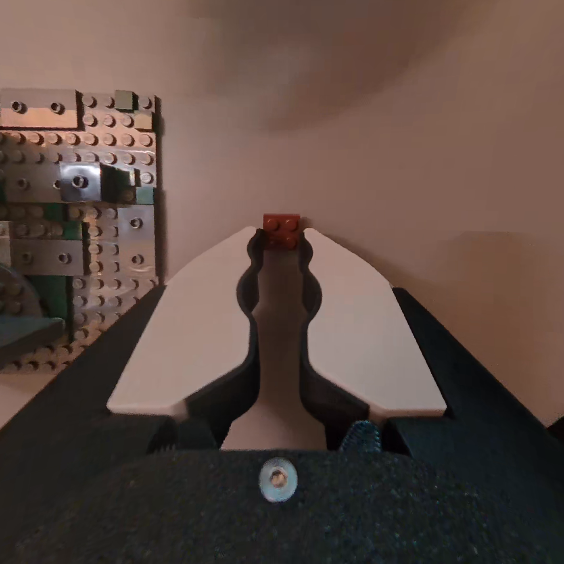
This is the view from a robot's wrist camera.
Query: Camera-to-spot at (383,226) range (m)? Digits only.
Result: 0.149
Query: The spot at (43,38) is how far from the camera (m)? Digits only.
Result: 0.134
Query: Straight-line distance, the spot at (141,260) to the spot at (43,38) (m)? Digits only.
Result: 0.105
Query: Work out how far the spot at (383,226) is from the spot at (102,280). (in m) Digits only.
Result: 0.132
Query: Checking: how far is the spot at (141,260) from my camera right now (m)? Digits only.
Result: 0.144
